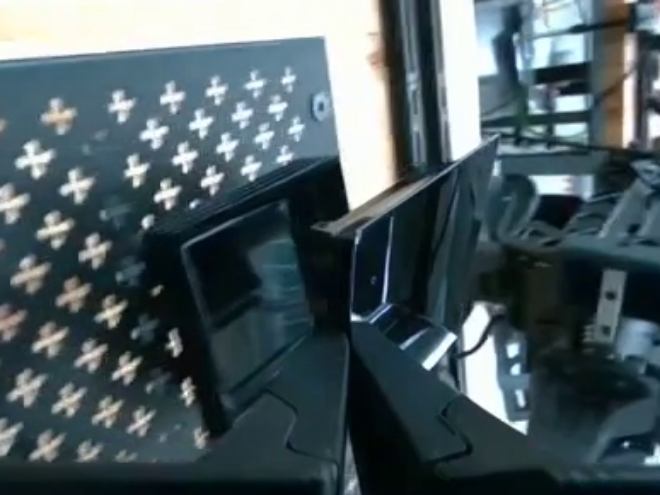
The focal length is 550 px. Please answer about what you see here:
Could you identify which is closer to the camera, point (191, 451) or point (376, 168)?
point (191, 451)

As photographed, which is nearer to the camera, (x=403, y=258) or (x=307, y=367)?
(x=307, y=367)

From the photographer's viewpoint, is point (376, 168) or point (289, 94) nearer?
point (289, 94)

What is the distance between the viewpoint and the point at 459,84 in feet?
1.828

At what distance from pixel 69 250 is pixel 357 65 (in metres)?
0.359

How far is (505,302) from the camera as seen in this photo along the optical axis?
1.611ft

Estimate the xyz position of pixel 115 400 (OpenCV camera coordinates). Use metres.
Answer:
(-0.055, 0.039, 0.136)

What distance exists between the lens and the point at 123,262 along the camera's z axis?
13.6 centimetres

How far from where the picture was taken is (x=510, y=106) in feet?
7.541

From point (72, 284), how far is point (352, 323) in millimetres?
68

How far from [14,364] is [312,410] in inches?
3.21

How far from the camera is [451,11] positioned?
1.749ft

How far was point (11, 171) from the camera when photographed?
0.113 m

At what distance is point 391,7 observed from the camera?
0.467 meters

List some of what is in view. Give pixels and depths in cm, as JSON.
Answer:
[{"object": "square plate", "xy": [423, 238], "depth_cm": 13.8}]

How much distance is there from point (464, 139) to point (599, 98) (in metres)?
0.875

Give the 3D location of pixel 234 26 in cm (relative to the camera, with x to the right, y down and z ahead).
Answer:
(-5.9, -13.6, 33.7)

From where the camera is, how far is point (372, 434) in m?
0.080
